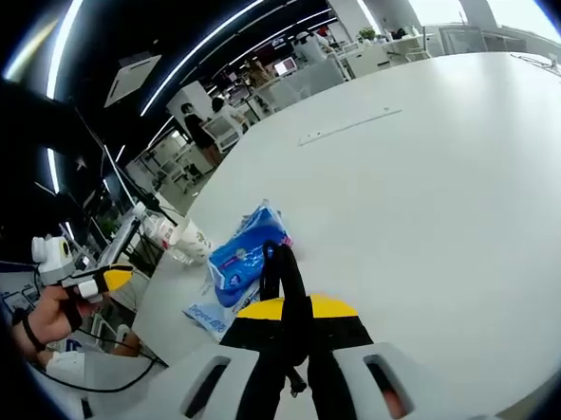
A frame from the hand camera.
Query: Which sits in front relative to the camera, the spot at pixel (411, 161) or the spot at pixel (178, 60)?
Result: The spot at pixel (411, 161), I think.
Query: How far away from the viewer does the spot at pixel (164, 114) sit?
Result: Close to 175.4 inches.
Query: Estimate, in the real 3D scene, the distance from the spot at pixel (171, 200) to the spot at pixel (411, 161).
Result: Estimated: 191.7 inches.
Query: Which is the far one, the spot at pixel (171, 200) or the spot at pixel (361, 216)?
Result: The spot at pixel (171, 200), I'd say.
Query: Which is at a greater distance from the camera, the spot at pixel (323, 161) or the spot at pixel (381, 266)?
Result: The spot at pixel (323, 161) sits farther back.
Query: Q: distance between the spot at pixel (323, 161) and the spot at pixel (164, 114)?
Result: About 230.0 inches, straight-line.
